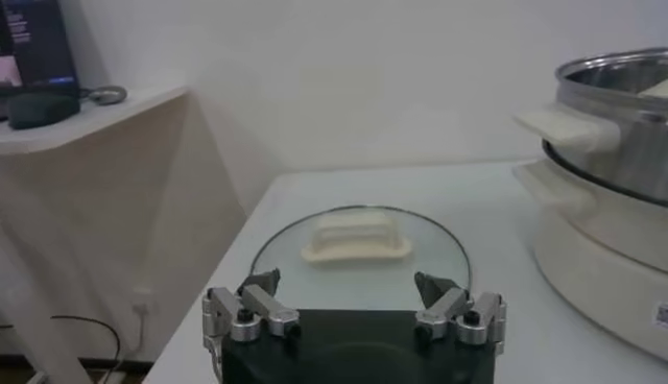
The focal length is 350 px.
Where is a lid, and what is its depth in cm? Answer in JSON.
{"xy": [349, 255], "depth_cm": 41.4}
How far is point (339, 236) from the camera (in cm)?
42.1
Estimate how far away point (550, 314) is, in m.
0.327
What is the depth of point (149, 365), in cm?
110.2
